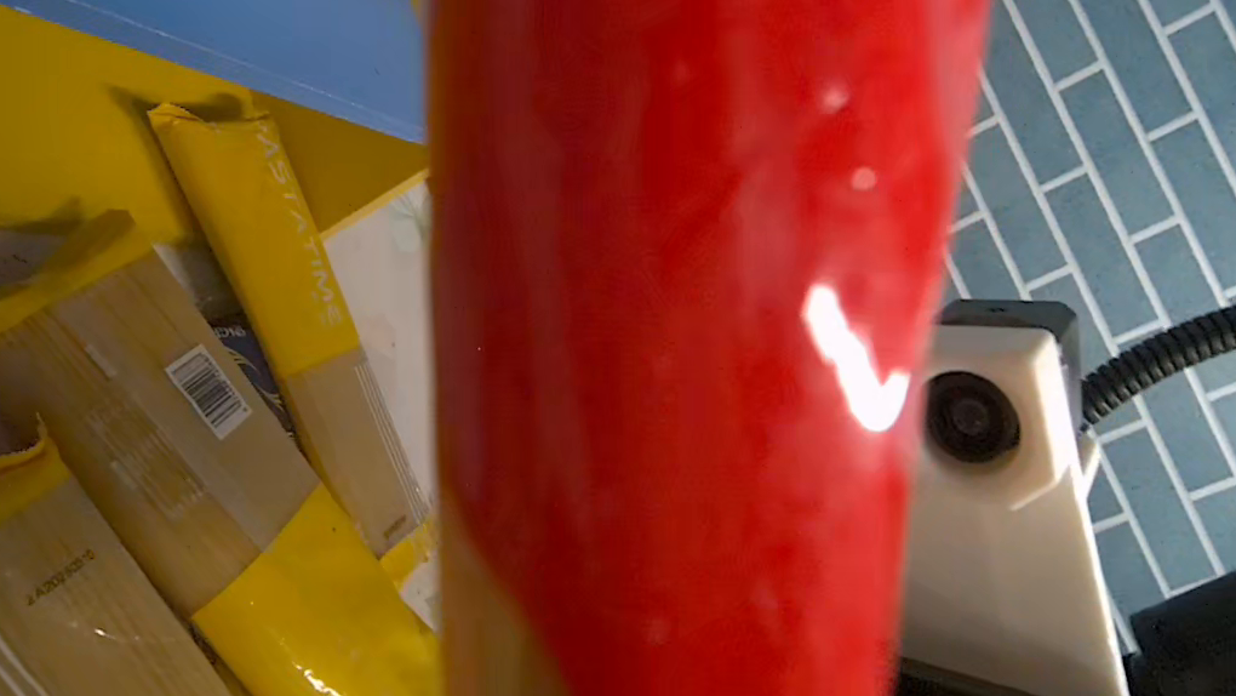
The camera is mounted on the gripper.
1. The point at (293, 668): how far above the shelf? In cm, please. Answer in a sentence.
Its height is 5.5 cm.
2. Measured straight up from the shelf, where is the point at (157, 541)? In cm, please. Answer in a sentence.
Its height is 3.7 cm.
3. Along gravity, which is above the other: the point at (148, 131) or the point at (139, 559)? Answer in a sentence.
The point at (139, 559) is higher.
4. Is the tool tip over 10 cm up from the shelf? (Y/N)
Y.
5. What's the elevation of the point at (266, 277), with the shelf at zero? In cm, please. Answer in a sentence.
It's 3.3 cm up.
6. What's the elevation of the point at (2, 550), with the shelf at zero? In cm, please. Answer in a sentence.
Its height is 3.4 cm.
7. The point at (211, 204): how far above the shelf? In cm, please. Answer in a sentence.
Its height is 2.3 cm.
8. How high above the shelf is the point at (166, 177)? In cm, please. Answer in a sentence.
Its height is 0.0 cm.
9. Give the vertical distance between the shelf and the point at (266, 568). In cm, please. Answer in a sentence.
Its height is 5.5 cm.
